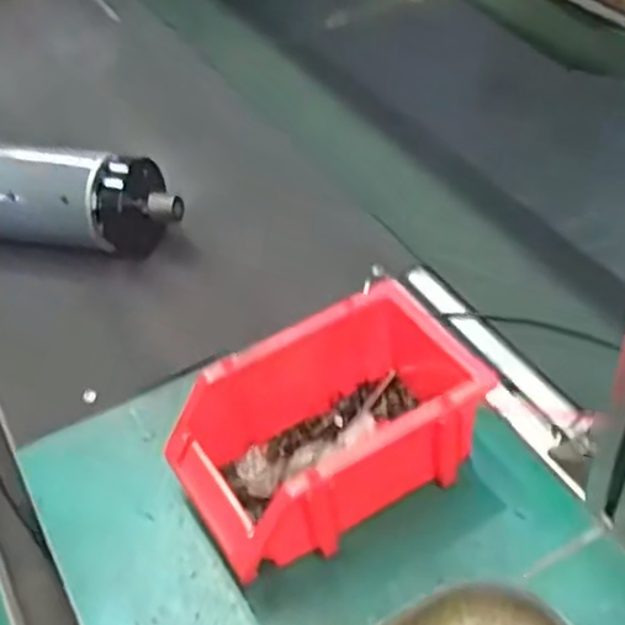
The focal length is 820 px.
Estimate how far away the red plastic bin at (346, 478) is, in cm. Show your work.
Edges: (197, 514), (473, 353)
True size ~ 20.0 cm
Size in the image = sqrt((473 - 197)**2 + (514 - 353)**2) = 320 px
Depth = focal length * true size / size in the image = 820 * 20.0 / 320 = 51.2 cm
